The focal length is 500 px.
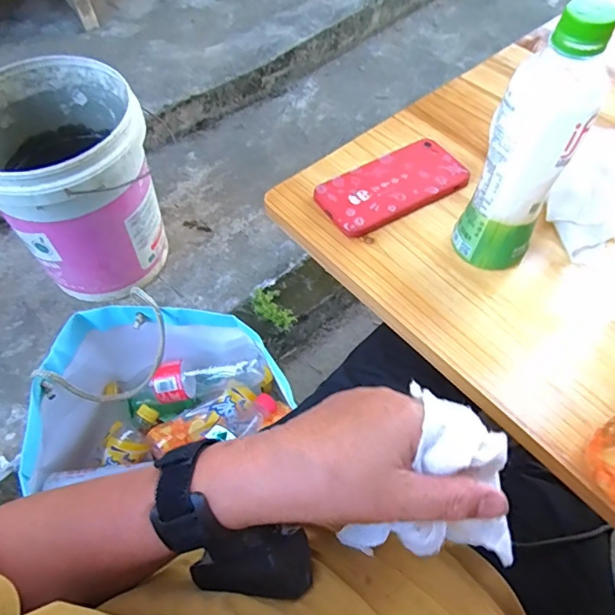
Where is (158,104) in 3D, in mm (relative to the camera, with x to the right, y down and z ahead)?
(-366, -486, 1253)

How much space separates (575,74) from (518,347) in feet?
0.60

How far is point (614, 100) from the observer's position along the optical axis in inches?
22.21

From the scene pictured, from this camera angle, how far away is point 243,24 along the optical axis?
1453 mm

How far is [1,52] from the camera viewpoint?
1370 mm

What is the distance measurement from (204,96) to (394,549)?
1238 mm

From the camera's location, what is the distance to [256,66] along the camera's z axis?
53.19 inches

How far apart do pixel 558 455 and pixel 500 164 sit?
20.5cm

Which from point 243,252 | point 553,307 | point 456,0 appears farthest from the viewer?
point 456,0

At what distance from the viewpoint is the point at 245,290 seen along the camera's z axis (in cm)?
106.7

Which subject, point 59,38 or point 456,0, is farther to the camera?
point 456,0

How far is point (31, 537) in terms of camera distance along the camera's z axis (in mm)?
255

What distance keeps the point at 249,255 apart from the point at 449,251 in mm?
723

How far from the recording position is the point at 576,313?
41.3 centimetres

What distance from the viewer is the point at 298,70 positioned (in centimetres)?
145.9

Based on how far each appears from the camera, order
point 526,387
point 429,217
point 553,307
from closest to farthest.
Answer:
point 526,387 < point 553,307 < point 429,217

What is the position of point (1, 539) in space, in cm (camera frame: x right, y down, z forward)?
(-16.6, 12.6, 25.5)

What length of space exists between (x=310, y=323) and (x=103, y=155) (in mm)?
475

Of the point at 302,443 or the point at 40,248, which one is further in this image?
the point at 40,248

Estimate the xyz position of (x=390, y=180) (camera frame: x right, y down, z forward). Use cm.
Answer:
(7.5, -11.5, 48.6)

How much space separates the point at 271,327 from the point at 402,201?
0.54 metres

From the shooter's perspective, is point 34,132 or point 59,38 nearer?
point 34,132

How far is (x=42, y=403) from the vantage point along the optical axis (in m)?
0.62
